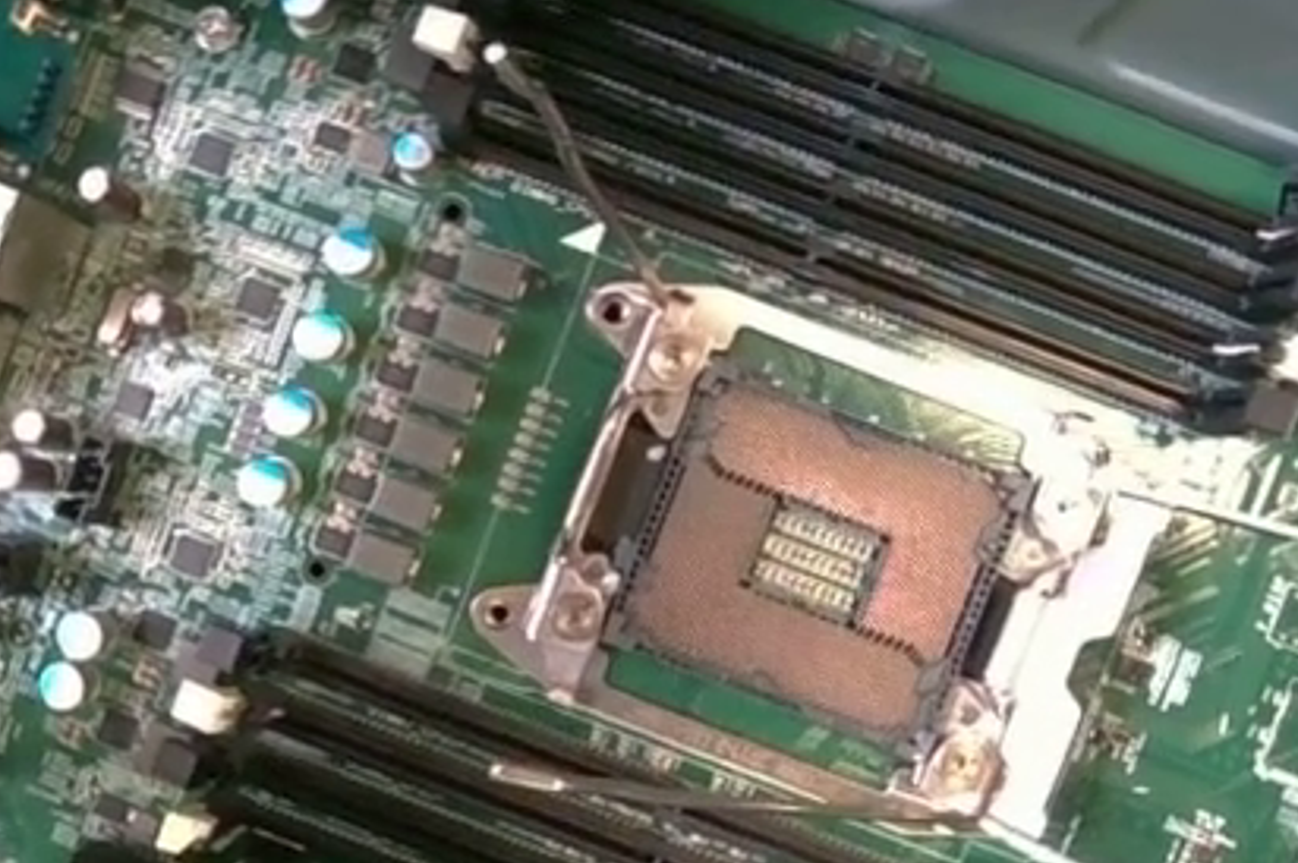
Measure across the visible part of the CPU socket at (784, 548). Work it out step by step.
Real span ~ 8.7 cm
Opposite edges: (584, 470), (1073, 662)
Span in the image = sqrt((1073 - 584)**2 + (662 - 470)**2) = 525 px
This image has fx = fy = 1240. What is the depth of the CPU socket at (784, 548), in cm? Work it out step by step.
Distance = focal length * real span / span in the image = 1240 * 8.7 / 525 = 20.5 cm
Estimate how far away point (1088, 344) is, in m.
0.209
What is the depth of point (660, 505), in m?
0.212
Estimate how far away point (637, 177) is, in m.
0.210
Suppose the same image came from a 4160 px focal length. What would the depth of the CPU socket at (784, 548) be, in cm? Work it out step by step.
Distance = focal length * real span / span in the image = 4160 * 8.7 / 525 = 68.9 cm
